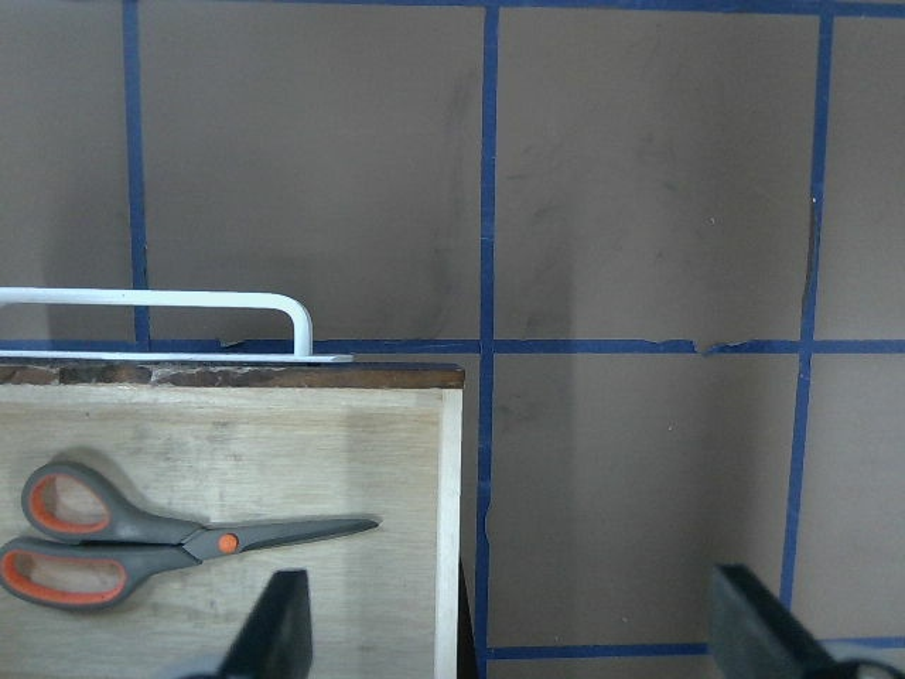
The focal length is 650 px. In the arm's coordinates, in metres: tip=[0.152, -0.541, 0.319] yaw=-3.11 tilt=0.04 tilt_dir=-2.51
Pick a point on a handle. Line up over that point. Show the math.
Handle: at (48, 573)
Spot straight below the gripper: (457, 389)
Error right in the picture ≈ -0.229 m
Error up in the picture ≈ -0.077 m
Picture right, in the arm's axes = (cos(yaw), sin(yaw)) = (cos(-3.11), sin(-3.11)) = (-1.000, -0.032)
Picture up, in the arm's axes = (-sin(yaw), cos(yaw)) = (0.032, -1.000)
Move = error right · picture right + error up · picture up = -0.229 · (-1.000, -0.032) + (-0.077) · (0.032, -1.000) = (0.227, 0.084) m
Goal = tip + move = (0.152, -0.541) + (0.227, 0.084) = (0.379, -0.457) m
Length of the move = √(0.227² + 0.084²) = 0.242 m
Already lined up (within 0.02 m)? 0.242 ≥ 0.02, so no
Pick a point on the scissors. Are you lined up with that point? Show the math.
Scissors: at (115, 545)
Spot straight below the gripper: (457, 389)
Error right in the picture ≈ -0.191 m
Error up in the picture ≈ -0.061 m
Picture right, in the arm's axes = (cos(yaw), sin(yaw)) = (cos(-3.11), sin(-3.11)) = (-1.000, -0.032)
Picture up, in the arm's axes = (-sin(yaw), cos(yaw)) = (0.032, -1.000)
Move = error right · picture right + error up · picture up = -0.191 · (-1.000, -0.032) + (-0.061) · (0.032, -1.000) = (0.189, 0.067) m
Goal = tip + move = (0.152, -0.541) + (0.189, 0.067) = (0.341, -0.474) m
Length of the move = √(0.189² + 0.067²) = 0.201 m
Lined up (within 0.02 m)? 0.201 ≥ 0.02, so no
